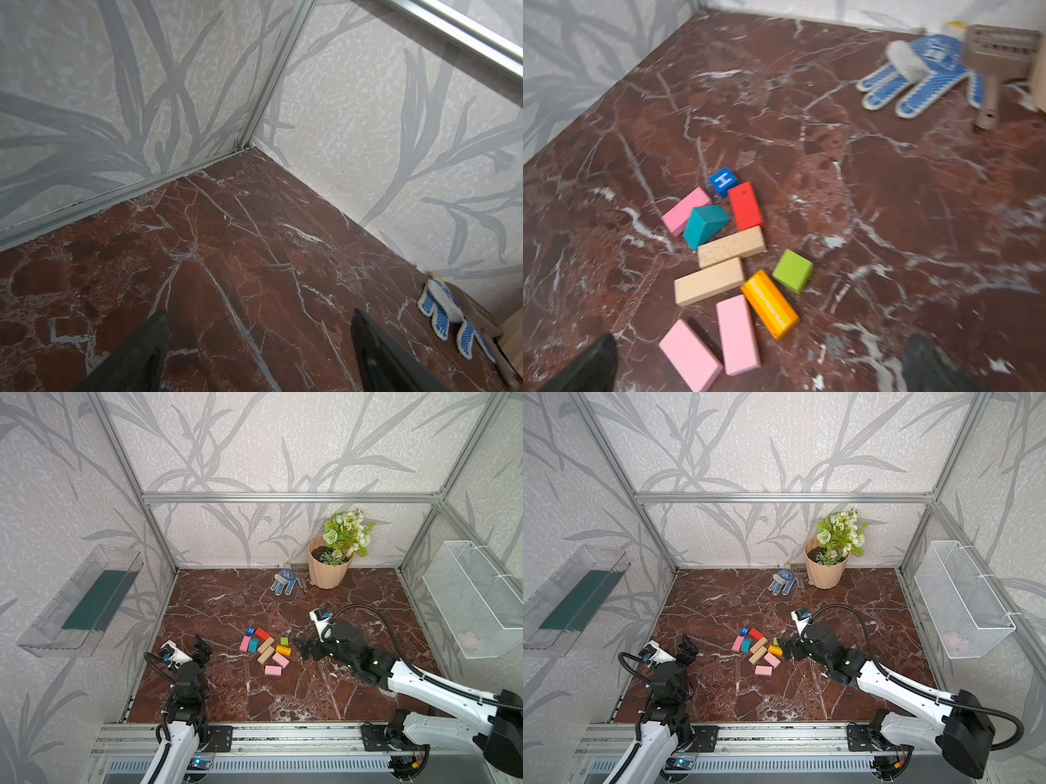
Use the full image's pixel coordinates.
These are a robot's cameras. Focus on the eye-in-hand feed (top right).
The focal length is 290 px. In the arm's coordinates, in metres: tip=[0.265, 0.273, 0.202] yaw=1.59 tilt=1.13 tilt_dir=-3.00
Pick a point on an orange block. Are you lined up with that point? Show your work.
Orange block: at (769, 304)
Spot straight below the gripper: (812, 387)
Error right in the image ≈ -0.032 m
Error up in the image ≈ 0.064 m
Image right, in the arm's axes = (cos(yaw), sin(yaw)) = (cos(1.59), sin(1.59)) = (-0.019, 1.000)
Image up, in the arm's axes = (-sin(yaw), cos(yaw)) = (-1.000, -0.019)
Move = error right · image right + error up · image up = -0.032 · (-0.019, 1.000) + 0.064 · (-1.000, -0.019) = (-0.063, -0.033) m
Target = tip + move = (0.265, 0.273) + (-0.063, -0.033) = (0.202, 0.240) m
Length of the move = √((-0.063)² + (-0.033)²) = 0.071 m
Lined up (within 0.02 m)? 0.071 ≥ 0.02, so no
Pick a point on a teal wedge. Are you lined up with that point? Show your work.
Teal wedge: at (705, 224)
Spot straight below the gripper: (812, 387)
Error right in the image ≈ -0.103 m
Error up in the image ≈ 0.150 m
Image right, in the arm's axes = (cos(yaw), sin(yaw)) = (cos(1.59), sin(1.59)) = (-0.019, 1.000)
Image up, in the arm's axes = (-sin(yaw), cos(yaw)) = (-1.000, -0.019)
Move = error right · image right + error up · image up = -0.103 · (-0.019, 1.000) + 0.150 · (-1.000, -0.019) = (-0.148, -0.106) m
Target = tip + move = (0.265, 0.273) + (-0.148, -0.106) = (0.117, 0.167) m
Length of the move = √((-0.148)² + (-0.106)²) = 0.182 m
Lined up (within 0.02 m)? 0.182 ≥ 0.02, so no
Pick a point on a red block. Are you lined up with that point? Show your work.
Red block: at (746, 206)
Spot straight below the gripper: (812, 387)
Error right in the image ≈ -0.057 m
Error up in the image ≈ 0.173 m
Image right, in the arm's axes = (cos(yaw), sin(yaw)) = (cos(1.59), sin(1.59)) = (-0.019, 1.000)
Image up, in the arm's axes = (-sin(yaw), cos(yaw)) = (-1.000, -0.019)
Move = error right · image right + error up · image up = -0.057 · (-0.019, 1.000) + 0.173 · (-1.000, -0.019) = (-0.172, -0.060) m
Target = tip + move = (0.265, 0.273) + (-0.172, -0.060) = (0.093, 0.213) m
Length of the move = √((-0.172)² + (-0.060)²) = 0.182 m
Lined up (within 0.02 m)? 0.182 ≥ 0.02, so no
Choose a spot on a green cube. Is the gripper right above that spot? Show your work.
Green cube: at (793, 270)
Spot straight below the gripper: (812, 387)
Error right in the image ≈ -0.005 m
Error up in the image ≈ 0.093 m
Image right, in the arm's axes = (cos(yaw), sin(yaw)) = (cos(1.59), sin(1.59)) = (-0.019, 1.000)
Image up, in the arm's axes = (-sin(yaw), cos(yaw)) = (-1.000, -0.019)
Move = error right · image right + error up · image up = -0.005 · (-0.019, 1.000) + 0.093 · (-1.000, -0.019) = (-0.093, -0.007) m
Target = tip + move = (0.265, 0.273) + (-0.093, -0.007) = (0.172, 0.266) m
Length of the move = √((-0.093)² + (-0.007)²) = 0.093 m
Lined up (within 0.02 m)? 0.093 ≥ 0.02, so no
